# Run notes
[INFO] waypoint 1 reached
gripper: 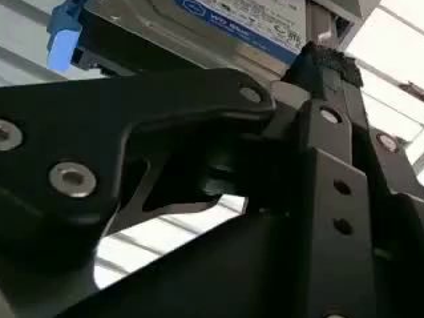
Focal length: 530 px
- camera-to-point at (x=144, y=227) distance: 455 millimetres
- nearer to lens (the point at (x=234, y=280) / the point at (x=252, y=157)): The point at (x=234, y=280)
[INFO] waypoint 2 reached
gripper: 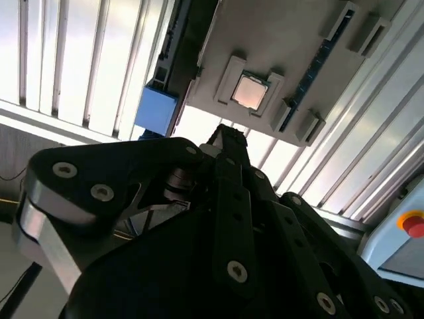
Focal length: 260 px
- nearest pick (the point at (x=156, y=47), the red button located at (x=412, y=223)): The point at (x=156, y=47)
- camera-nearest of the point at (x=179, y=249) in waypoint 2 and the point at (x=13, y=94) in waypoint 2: The point at (x=179, y=249) in waypoint 2
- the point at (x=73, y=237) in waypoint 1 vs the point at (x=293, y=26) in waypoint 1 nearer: The point at (x=73, y=237) in waypoint 1
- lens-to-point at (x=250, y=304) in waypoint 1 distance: 74 millimetres
